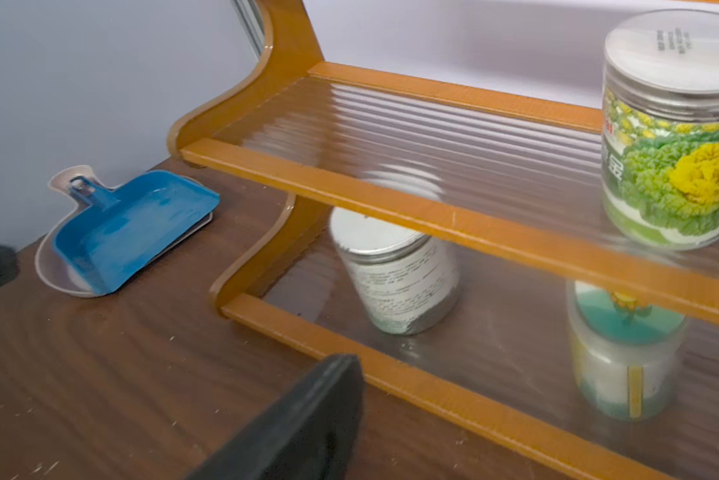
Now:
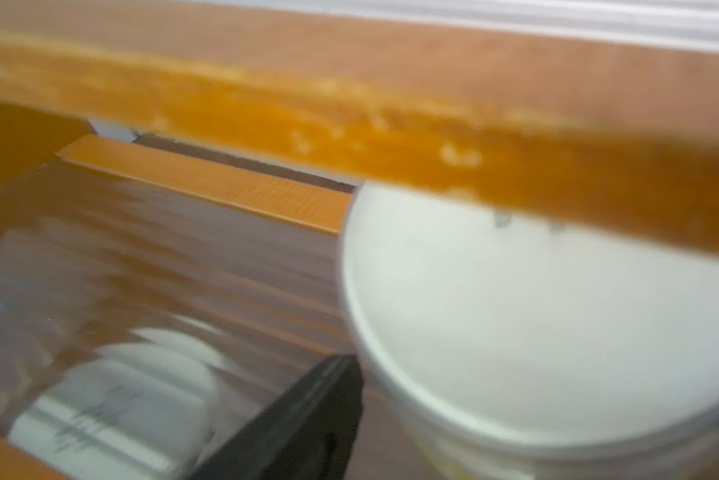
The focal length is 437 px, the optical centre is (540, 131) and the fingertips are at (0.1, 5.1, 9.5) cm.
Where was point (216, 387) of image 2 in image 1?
[441, 190]
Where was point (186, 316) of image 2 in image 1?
[409, 159]
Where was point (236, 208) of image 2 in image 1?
[438, 101]
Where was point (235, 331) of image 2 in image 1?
[444, 166]
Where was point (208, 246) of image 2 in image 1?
[419, 128]
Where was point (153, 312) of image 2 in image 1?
[386, 157]
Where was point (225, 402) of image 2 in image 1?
[449, 194]
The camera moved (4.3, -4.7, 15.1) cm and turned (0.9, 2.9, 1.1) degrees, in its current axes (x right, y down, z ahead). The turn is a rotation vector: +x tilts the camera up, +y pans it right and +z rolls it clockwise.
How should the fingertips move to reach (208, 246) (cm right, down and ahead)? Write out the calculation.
Match in image 1: (419, 128)
Lens distortion: small
Without the rotation = (419, 128) rotated by (-0.9, -2.9, -1.1) degrees = (395, 137)
Shift in x = 395 − 208 = 187 px
Pixels from centre = 395 − 540 = -145 px
Depth = (focal length × move right − pixels from centre × move ahead) ÷ shift = (437 × 4.3 − (-145) × 15.1) ÷ 187 = (1879.1 − (-2189.5)) ÷ 187 = 4068.6 ÷ 187 = 21.8 cm
Right of the camera ≈ -16.7 cm
Down from the camera ≈ 5.4 cm
Offset = (right, down, depth) − fingertips = (-16.7, 5.4, 21.8) − (0.1, 5.1, 9.5) = (-16.8, 0.3, 12.3) cm
Between the fingers? no
